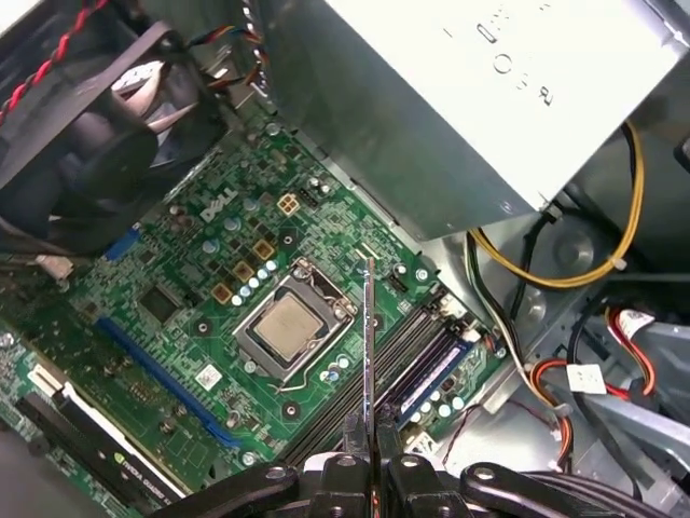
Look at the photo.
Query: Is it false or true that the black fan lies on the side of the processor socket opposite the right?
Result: true
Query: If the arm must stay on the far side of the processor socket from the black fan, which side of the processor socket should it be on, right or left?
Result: right
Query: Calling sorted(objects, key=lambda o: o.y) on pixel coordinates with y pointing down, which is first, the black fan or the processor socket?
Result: the black fan
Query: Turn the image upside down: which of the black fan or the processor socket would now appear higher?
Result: the processor socket
